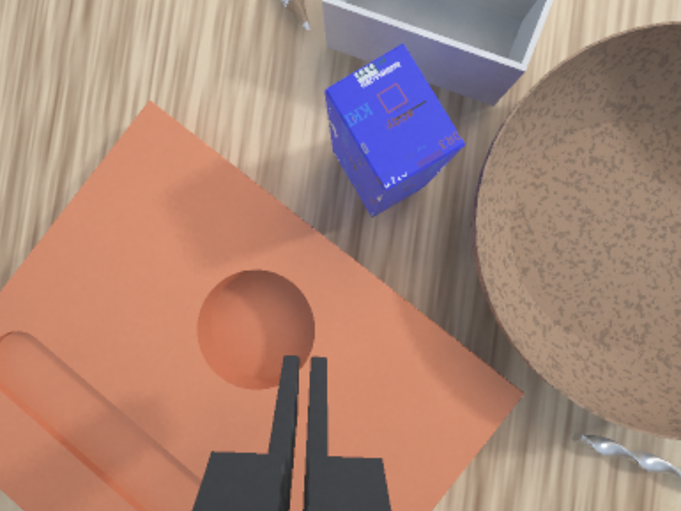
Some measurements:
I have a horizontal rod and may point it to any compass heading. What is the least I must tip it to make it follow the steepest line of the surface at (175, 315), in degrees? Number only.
0
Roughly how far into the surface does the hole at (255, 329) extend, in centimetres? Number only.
2.2
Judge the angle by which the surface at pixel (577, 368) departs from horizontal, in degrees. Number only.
46
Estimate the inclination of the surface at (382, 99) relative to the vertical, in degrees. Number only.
90
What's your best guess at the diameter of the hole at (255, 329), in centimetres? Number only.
5.5
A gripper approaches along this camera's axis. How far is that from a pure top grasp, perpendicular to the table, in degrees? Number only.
2
